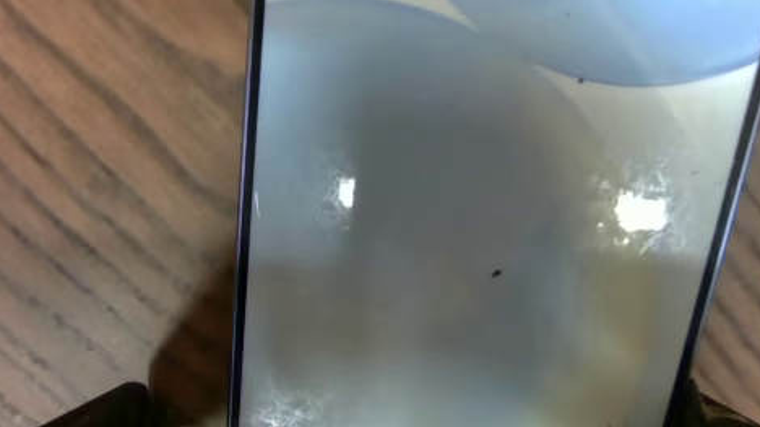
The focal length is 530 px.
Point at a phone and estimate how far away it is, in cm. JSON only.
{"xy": [509, 80], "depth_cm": 8.0}
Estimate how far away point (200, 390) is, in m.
0.100
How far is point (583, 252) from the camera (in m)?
0.086
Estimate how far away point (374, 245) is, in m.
0.087
